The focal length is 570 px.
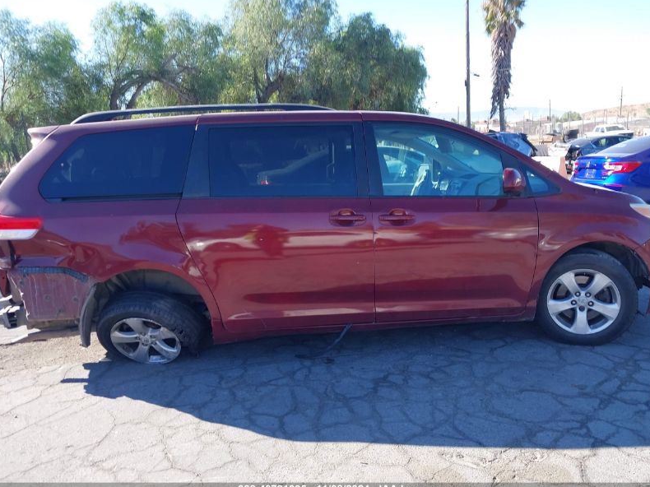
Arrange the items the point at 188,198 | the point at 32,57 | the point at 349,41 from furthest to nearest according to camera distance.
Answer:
the point at 349,41 > the point at 32,57 > the point at 188,198

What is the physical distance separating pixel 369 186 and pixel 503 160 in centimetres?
103

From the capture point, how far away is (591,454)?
290 centimetres

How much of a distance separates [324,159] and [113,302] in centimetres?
182

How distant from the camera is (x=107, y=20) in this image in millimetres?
24407

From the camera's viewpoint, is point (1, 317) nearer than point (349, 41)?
Yes

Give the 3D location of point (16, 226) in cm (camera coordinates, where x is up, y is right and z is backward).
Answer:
(11, -207, -383)

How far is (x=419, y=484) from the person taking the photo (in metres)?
2.76

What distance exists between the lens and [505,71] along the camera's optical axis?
35729 millimetres

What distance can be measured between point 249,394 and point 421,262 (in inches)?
57.4

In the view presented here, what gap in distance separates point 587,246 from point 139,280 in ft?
10.8

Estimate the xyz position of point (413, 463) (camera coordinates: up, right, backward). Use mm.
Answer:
(-1124, 452, -2913)

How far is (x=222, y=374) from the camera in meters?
4.05

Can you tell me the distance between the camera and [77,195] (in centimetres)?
394

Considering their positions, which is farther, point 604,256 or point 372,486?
point 604,256

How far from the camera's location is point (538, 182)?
412 cm

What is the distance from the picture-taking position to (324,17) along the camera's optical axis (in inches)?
1064

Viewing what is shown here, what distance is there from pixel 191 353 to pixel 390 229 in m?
1.81

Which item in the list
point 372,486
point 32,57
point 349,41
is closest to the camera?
point 372,486

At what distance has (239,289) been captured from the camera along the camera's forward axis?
3.94m

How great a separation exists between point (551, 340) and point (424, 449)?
179cm

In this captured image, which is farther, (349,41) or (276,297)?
(349,41)

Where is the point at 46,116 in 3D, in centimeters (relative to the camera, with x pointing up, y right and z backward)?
(508, -1112, -2280)
